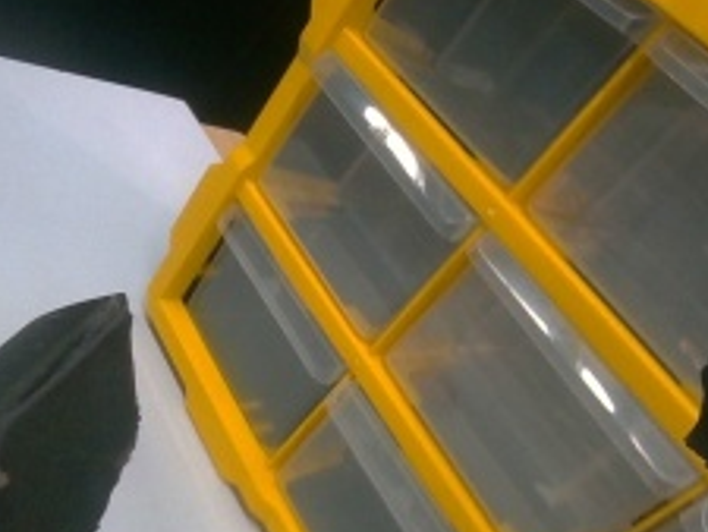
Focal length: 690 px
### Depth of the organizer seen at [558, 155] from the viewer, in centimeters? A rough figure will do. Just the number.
26

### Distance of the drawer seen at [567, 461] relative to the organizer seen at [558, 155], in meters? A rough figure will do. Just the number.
0.11

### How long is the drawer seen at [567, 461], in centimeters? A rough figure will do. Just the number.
11

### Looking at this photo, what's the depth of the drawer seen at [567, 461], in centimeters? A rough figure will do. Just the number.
26

